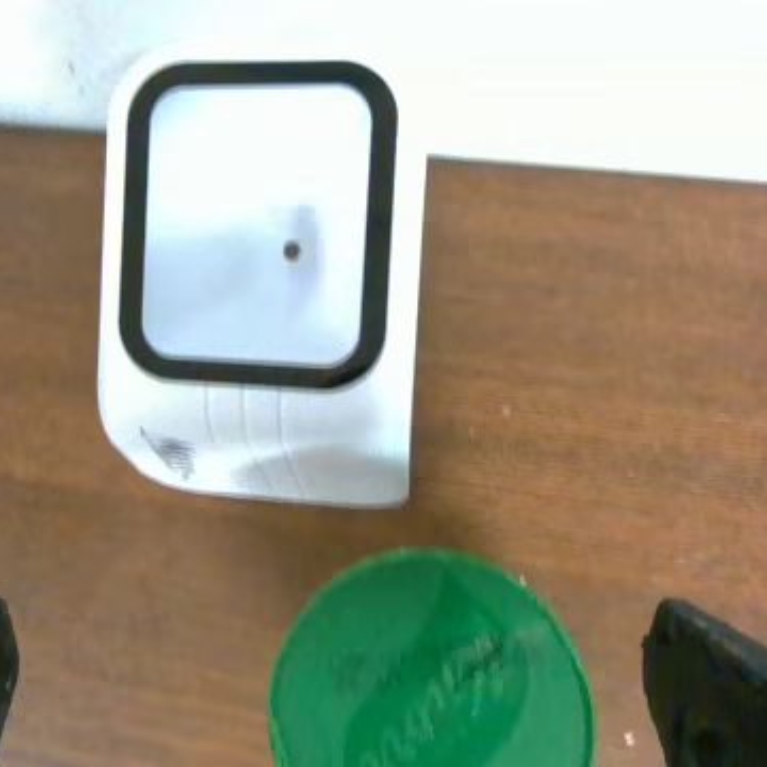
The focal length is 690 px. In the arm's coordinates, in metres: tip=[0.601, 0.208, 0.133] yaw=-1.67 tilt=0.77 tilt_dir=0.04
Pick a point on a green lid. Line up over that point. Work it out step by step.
Green lid: pixel (429, 672)
Spot straight below the gripper: (361, 628)
Error right in the picture ≈ 0.014 m
Error up in the picture ≈ -0.009 m
Picture right, in the arm's axes = (cos(yaw), sin(yaw)) = (cos(-1.67), sin(-1.67)) = (-0.099, -0.995)
Picture up, in the arm's axes = (-sin(yaw), cos(yaw)) = (0.995, -0.099)
Move = error right × picture right + error up × picture up = 0.014 × (-0.099, -0.995) + (-0.009) × (0.995, -0.099) = (-0.010, -0.013) m
Goal = tip + move = (0.601, 0.208) + (-0.010, -0.013) = (0.591, 0.195) m
Distance to move = √((-0.010)² + (-0.013)²) = 0.016 m
Lined up before moving (within 0.02 m)? 0.016 < 0.02, so yes
